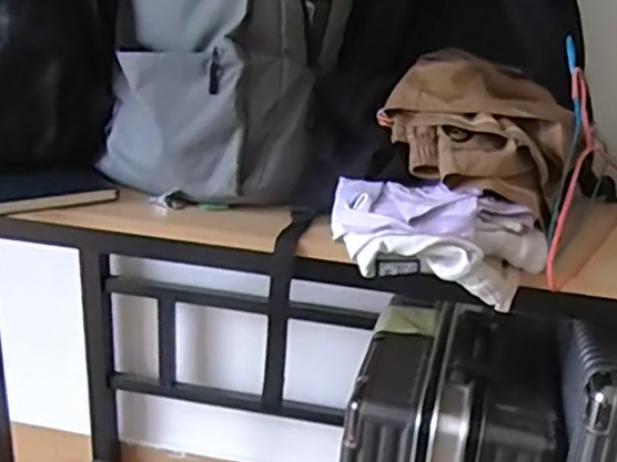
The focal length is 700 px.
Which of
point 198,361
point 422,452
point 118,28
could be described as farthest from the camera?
point 198,361

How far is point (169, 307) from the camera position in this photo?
1.23 meters

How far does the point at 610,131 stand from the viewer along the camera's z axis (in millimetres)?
1009

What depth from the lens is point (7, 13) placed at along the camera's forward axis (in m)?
0.81

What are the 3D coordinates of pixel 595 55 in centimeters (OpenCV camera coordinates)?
(42.7, -26.1, 101.9)

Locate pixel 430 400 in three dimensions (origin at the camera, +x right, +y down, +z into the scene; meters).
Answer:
(0.141, 0.197, 0.803)

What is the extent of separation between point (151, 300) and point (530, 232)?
0.73 m

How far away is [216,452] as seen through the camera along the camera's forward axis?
1.38 metres

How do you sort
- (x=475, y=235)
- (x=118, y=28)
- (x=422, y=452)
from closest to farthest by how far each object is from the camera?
(x=475, y=235)
(x=422, y=452)
(x=118, y=28)

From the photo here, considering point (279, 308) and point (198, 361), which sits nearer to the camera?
point (279, 308)

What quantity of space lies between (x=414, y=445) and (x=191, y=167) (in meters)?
0.41

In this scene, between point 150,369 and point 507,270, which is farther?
point 150,369

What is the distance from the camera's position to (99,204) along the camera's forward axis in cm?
83.5

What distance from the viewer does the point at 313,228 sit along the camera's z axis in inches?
31.51

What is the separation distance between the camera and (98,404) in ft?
4.26

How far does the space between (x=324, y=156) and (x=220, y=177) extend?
12.8 cm

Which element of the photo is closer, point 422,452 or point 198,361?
point 422,452

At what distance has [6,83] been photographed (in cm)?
85.0

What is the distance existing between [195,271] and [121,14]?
0.47 m

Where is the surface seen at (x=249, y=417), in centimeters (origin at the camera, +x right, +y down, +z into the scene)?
(-11.8, 37.3, 140.6)

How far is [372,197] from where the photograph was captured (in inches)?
29.51

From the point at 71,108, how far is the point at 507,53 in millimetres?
572

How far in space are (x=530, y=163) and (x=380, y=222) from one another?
18.4 centimetres
